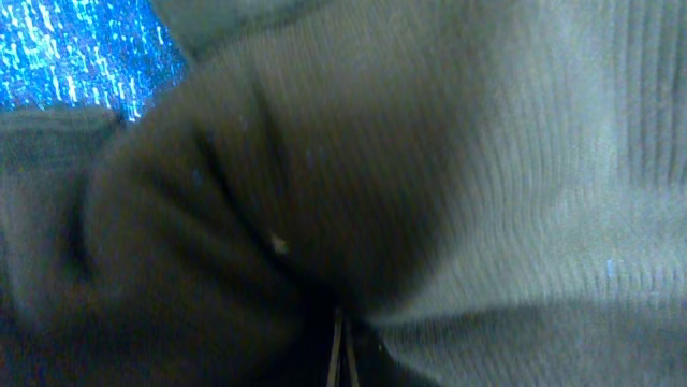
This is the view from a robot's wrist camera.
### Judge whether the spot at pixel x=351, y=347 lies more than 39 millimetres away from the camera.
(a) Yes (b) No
(a)

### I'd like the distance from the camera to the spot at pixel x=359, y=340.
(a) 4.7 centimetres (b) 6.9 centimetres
(b)

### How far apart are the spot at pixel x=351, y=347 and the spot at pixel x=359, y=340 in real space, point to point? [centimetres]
0.3 centimetres

